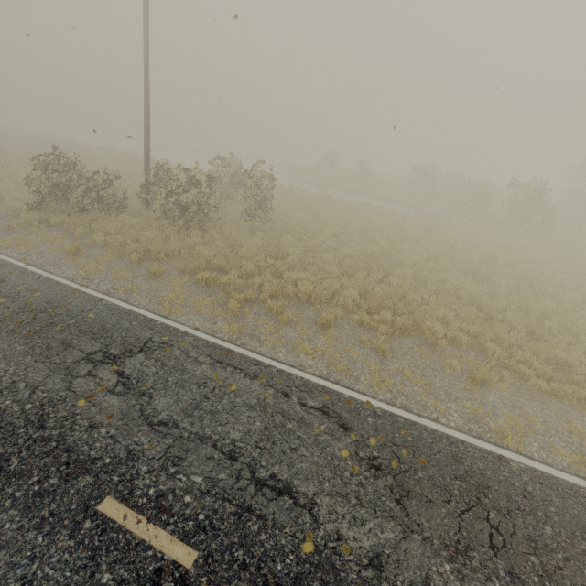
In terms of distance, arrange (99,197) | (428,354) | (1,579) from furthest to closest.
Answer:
(99,197) > (428,354) > (1,579)

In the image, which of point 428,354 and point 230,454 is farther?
point 428,354

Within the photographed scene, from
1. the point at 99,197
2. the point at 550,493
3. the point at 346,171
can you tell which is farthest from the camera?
the point at 346,171

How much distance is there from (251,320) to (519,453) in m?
6.58

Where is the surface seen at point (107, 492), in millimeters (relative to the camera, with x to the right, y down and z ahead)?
(-2573, 2764, 4066)

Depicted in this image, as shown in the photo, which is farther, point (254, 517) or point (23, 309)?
point (23, 309)

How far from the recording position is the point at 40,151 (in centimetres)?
2566

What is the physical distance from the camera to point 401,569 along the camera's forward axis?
3.74m

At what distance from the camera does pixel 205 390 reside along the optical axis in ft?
19.0

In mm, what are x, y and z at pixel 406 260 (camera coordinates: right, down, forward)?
(5120, -1472, 13266)

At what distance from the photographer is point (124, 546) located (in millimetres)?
3602

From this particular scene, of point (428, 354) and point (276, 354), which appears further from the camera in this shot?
point (428, 354)

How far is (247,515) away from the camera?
13.3 ft

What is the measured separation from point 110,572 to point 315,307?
7.12 meters

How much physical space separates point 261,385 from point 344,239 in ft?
35.1

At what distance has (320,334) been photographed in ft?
26.9

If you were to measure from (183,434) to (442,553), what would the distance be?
413 cm

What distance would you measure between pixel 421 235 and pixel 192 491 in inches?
669

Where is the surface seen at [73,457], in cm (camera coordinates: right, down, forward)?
(-330, 247, 441)

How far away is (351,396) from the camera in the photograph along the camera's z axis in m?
6.19

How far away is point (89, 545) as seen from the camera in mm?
3570

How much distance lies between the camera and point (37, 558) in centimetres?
342
